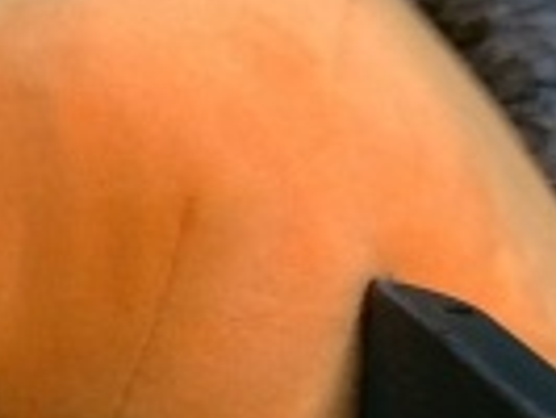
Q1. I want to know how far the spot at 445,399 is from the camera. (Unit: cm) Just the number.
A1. 8.6

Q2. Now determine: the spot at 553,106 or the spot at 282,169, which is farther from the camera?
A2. spot at 553,106

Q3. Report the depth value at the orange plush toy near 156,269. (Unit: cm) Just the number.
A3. 9.0

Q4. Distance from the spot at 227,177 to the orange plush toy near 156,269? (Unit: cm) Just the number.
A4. 1.2

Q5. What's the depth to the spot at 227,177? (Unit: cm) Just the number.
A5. 9.3

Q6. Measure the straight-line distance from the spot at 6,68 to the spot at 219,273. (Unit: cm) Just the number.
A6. 3.0

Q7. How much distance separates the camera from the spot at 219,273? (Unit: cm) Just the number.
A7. 9.1

